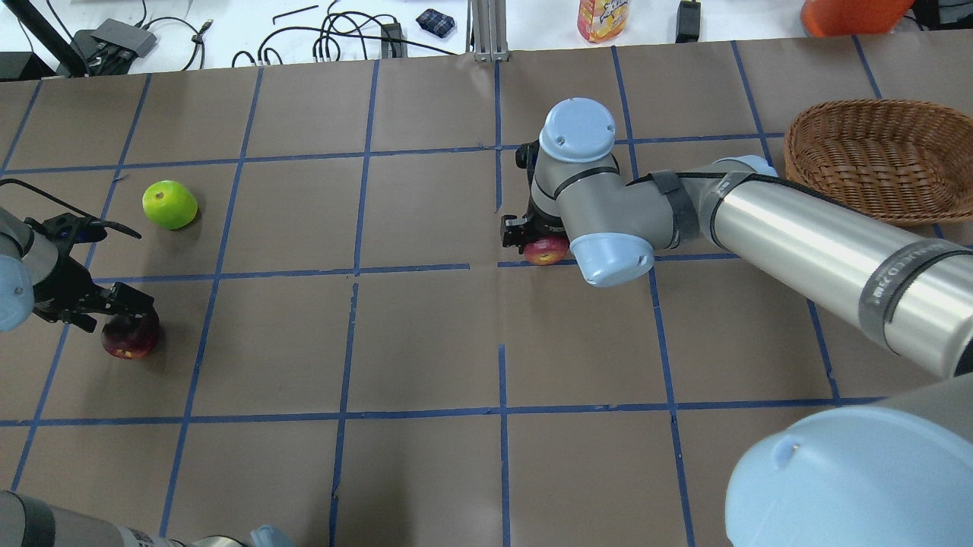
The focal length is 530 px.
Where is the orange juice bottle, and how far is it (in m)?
(597, 20), 1.163 m
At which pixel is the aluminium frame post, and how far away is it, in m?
(489, 17), 0.976 m
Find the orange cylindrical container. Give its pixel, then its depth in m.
(820, 17), 1.105 m
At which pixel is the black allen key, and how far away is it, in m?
(308, 8), 1.285 m
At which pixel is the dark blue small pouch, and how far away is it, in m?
(439, 23), 1.206 m
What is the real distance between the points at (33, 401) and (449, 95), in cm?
86.5
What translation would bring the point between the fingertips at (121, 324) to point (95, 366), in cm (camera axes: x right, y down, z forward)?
-6.0, 7.0, 2.7
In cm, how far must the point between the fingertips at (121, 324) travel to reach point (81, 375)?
11.5
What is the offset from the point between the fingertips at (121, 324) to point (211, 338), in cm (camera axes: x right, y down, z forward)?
12.1, 2.6, 3.8
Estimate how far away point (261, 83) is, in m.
1.088
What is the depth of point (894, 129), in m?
0.919
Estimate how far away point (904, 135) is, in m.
0.922
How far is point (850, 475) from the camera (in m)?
0.187
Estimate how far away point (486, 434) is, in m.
0.772
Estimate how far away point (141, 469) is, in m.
0.775
